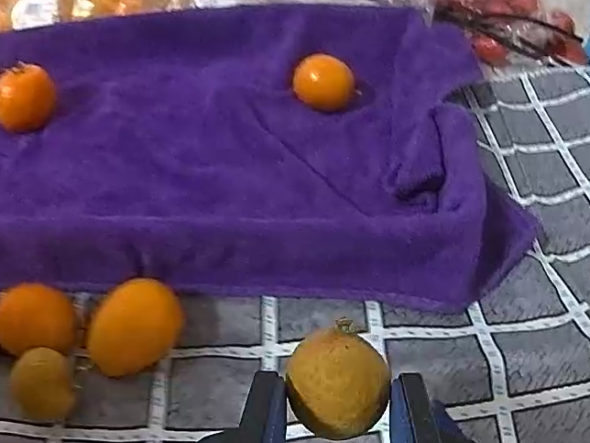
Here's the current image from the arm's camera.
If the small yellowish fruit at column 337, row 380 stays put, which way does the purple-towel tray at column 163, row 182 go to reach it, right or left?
Right
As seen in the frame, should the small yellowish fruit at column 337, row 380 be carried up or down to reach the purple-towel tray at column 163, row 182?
Up
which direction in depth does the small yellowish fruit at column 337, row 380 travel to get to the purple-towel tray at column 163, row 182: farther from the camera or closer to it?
Farther
